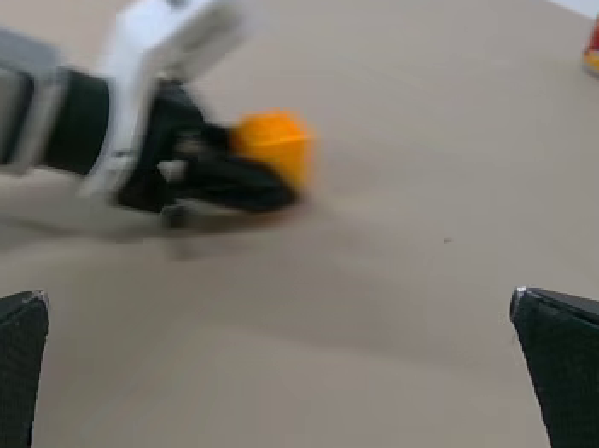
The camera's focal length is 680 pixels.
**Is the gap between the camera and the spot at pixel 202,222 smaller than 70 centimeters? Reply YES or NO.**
YES

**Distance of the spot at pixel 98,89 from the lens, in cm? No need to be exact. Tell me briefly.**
30 centimeters or so.

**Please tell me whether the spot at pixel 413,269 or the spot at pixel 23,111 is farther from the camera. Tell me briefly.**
Looks like the spot at pixel 413,269.

